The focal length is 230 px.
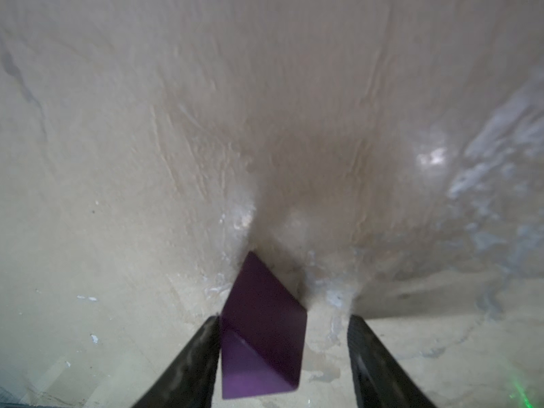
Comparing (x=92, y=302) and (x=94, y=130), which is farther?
(x=92, y=302)

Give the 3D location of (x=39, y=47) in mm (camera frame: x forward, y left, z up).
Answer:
(76, 72, 46)

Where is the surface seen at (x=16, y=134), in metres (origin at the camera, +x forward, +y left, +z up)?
(0.097, 0.101, 0.026)

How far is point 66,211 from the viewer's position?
0.371 feet

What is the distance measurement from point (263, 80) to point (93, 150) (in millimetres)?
72

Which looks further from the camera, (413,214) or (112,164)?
(112,164)

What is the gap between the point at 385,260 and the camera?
0.082 meters

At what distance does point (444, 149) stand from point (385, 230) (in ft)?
0.094

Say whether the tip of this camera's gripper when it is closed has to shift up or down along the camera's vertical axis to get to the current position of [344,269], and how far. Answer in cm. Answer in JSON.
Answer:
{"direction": "up", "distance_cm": 2.5}

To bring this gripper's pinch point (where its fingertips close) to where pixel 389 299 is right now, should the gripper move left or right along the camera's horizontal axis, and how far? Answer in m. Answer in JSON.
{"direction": "right", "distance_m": 0.043}

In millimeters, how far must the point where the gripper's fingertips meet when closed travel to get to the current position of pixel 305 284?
20

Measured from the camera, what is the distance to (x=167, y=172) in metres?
0.087

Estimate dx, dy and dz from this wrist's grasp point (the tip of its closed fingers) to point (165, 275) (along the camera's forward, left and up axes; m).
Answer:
(0.024, 0.057, 0.016)

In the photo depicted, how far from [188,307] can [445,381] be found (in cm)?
13.3

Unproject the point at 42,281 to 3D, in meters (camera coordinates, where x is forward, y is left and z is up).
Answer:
(0.154, 0.144, -0.045)

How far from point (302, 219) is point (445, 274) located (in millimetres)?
54

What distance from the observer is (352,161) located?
0.067 metres

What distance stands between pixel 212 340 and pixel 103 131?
80 millimetres

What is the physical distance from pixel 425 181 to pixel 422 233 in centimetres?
1.8

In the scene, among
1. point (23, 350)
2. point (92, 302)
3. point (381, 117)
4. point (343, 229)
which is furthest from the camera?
point (23, 350)

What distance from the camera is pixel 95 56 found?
0.237 ft

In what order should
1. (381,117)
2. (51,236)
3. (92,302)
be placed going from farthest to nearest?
(92,302)
(51,236)
(381,117)

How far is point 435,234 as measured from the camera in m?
0.072

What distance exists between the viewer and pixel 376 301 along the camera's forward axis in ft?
0.303

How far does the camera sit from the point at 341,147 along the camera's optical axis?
0.066m

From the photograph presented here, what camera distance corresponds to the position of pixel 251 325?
8.4 cm
